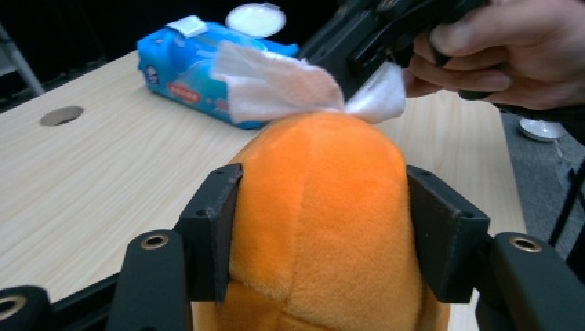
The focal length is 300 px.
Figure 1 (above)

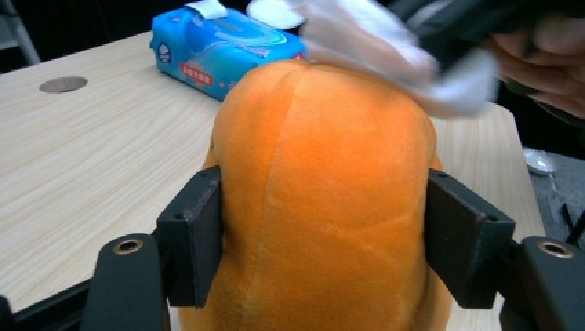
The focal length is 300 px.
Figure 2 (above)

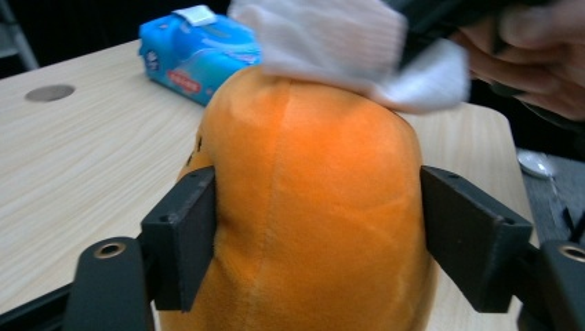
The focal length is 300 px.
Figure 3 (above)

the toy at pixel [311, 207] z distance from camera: 7.6 cm
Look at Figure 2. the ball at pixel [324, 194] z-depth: 7.3 cm
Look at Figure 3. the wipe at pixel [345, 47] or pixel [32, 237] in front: the wipe at pixel [345, 47]
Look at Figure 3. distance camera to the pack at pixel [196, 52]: 31.4 cm
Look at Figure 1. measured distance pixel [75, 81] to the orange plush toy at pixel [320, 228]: 52.4 cm
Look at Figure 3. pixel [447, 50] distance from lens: 10.0 cm
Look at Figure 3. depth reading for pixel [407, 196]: 8.4 cm
